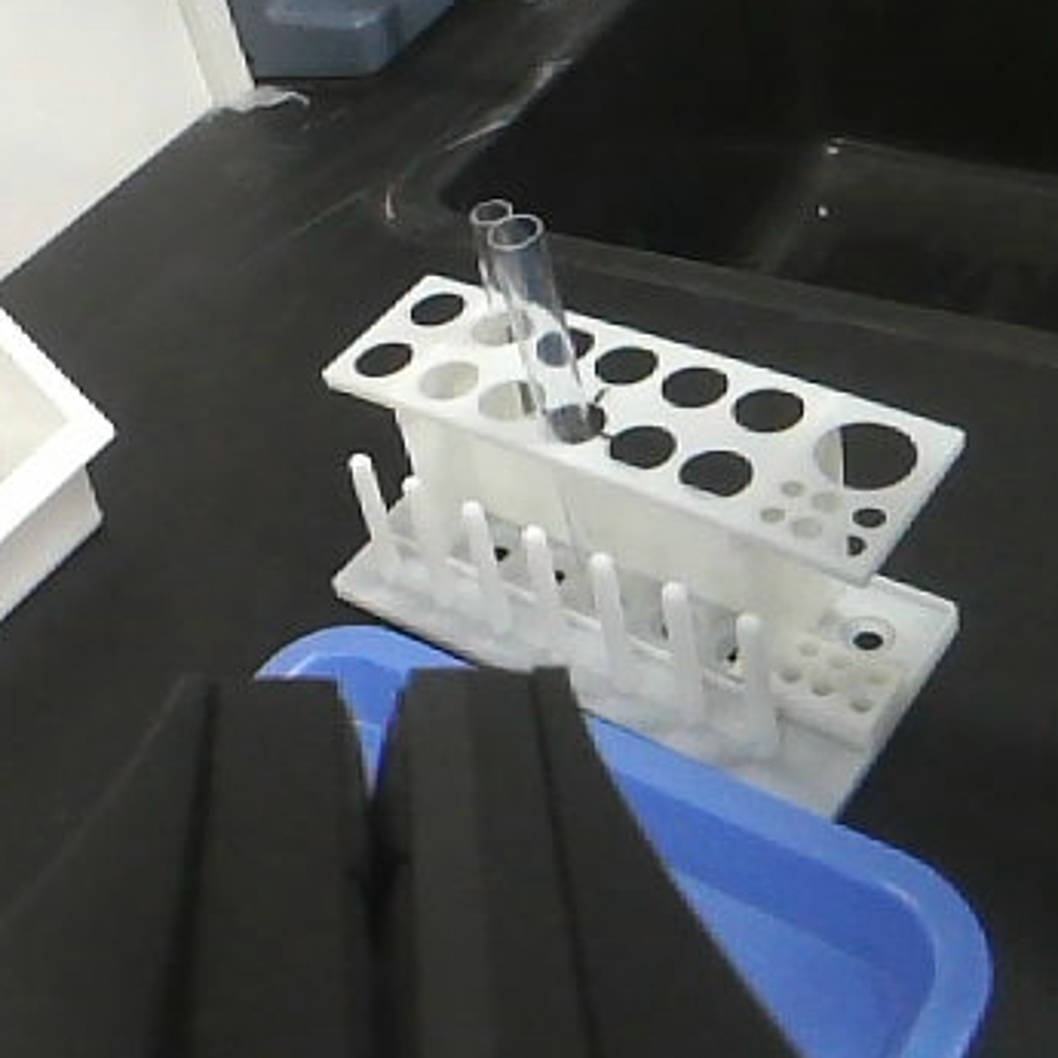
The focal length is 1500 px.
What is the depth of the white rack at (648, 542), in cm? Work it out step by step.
True span ~ 20.2 cm
Edge pixels: (411, 467), (948, 639)
Apparent span = sqrt((948 - 411)**2 + (639 - 467)**2) = 564 px
Distance = focal length * true span / apparent span = 1500 * 20.2 / 564 = 53.7 cm
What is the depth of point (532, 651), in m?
0.564
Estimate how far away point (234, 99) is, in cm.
98.2
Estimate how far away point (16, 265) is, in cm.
89.4
